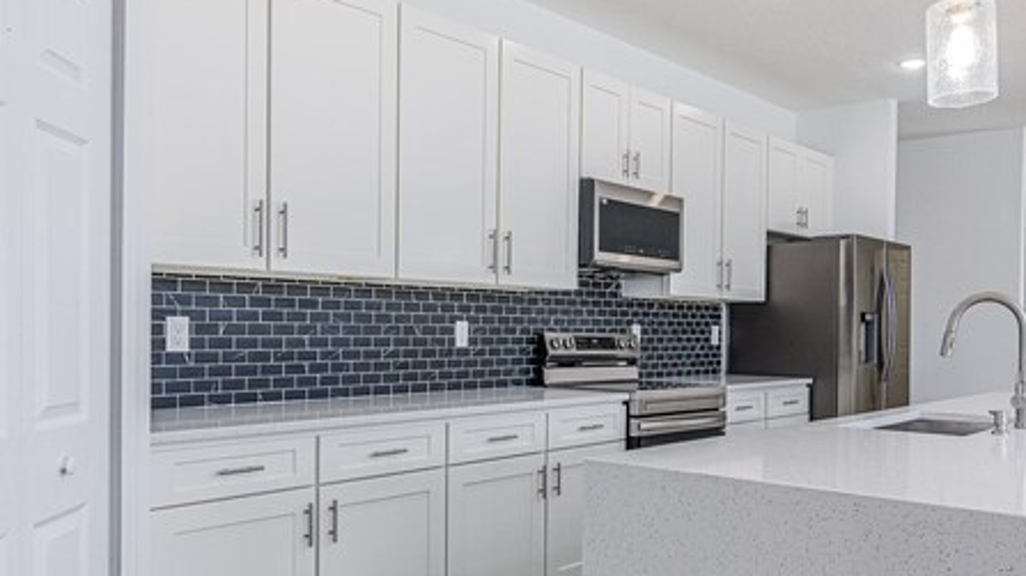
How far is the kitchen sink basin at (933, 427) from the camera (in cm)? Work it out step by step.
Edge pixels: (886, 423), (989, 430)
Real size ~ 32.3 cm
Size in the image = sqrt((989 - 886)**2 + (430 - 423)**2) = 103 px
Focal length ~ 880 px
Depth = focal length * real size / size in the image = 880 * 32.3 / 103 = 276.0 cm
